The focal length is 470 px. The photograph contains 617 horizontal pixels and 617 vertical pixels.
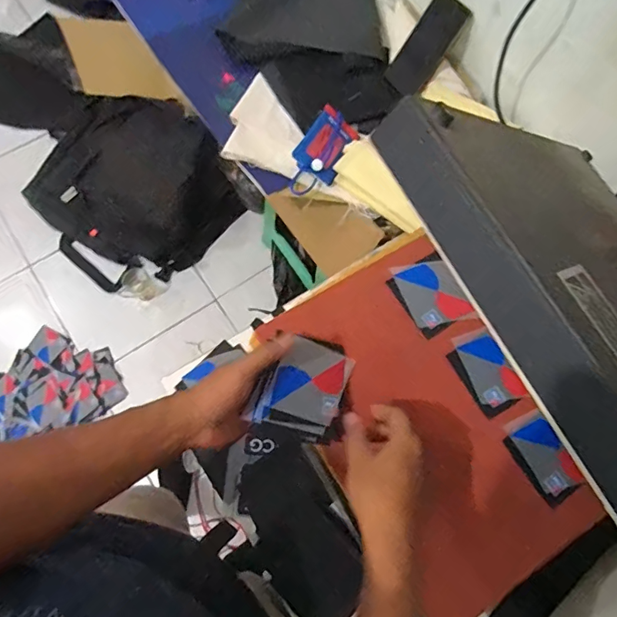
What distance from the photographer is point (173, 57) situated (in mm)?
956

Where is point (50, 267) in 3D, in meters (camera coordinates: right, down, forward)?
(-0.777, -0.121, 1.443)

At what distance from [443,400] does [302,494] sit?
244mm

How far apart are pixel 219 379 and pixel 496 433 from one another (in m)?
0.323

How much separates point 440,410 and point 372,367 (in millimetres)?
95

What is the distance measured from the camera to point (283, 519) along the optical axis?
628mm

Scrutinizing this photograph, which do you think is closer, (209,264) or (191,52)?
(191,52)

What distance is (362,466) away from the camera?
40.6 centimetres

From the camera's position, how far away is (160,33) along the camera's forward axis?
94.9 centimetres

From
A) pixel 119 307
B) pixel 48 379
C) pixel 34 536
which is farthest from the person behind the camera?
pixel 119 307

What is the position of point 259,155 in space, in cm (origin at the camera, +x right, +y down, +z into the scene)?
(-7.9, -25.1, 77.8)

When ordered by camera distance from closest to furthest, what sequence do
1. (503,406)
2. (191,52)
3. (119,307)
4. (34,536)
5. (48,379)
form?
(34,536)
(503,406)
(191,52)
(48,379)
(119,307)

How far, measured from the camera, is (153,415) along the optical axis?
41.3 centimetres

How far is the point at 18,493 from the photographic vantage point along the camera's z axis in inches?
13.63

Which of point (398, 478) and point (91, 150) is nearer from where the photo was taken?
point (398, 478)

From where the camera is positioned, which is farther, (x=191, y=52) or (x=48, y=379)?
(x=48, y=379)

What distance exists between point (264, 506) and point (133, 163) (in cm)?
115.2

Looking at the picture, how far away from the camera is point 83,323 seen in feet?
4.664

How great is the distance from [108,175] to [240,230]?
42.1 cm

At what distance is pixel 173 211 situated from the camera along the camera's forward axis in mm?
1428

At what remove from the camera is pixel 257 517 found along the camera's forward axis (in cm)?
62.3

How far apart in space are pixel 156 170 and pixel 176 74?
501 mm

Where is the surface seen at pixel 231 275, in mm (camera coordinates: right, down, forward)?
(-225, -95, 1381)
